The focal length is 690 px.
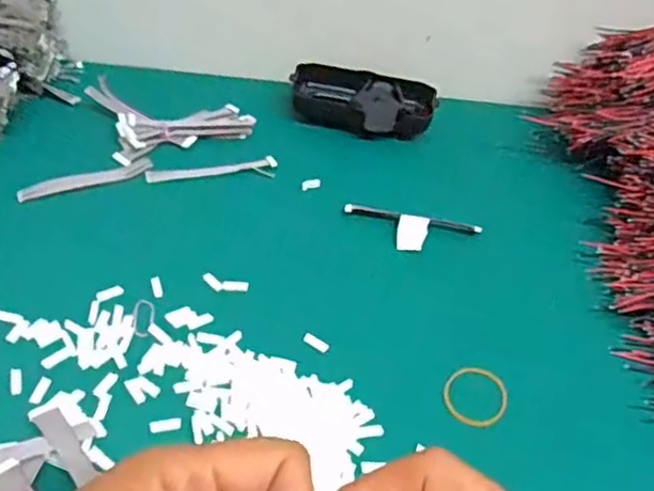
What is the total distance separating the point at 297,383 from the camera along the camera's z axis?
0.348 m

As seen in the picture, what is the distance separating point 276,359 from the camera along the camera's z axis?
36.0 cm

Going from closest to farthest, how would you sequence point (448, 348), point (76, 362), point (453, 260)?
point (76, 362) < point (448, 348) < point (453, 260)

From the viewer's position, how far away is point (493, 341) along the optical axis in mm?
391

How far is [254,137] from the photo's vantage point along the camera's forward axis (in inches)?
19.84

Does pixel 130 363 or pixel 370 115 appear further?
pixel 370 115

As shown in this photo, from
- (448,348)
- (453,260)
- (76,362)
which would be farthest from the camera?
(453,260)

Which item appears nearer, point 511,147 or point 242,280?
point 242,280

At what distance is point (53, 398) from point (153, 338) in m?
0.057

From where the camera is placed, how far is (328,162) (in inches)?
19.36

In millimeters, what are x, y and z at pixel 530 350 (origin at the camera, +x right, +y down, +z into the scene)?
(115, 59, 388)

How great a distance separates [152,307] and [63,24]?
0.300 metres

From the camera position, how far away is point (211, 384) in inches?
13.54

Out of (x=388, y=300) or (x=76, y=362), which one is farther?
(x=388, y=300)

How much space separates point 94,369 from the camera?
34.4cm

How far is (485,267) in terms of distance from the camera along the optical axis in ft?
1.415

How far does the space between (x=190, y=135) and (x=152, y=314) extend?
0.169m

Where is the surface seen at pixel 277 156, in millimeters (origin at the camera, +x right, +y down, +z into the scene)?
(-35, -63, 489)

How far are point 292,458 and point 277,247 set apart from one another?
0.737 feet

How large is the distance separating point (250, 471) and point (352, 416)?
0.139 meters

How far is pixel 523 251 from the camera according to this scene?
44.6cm

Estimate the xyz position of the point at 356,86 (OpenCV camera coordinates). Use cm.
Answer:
(2.3, -12.3, 53.4)

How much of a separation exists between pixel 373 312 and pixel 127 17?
0.350 m
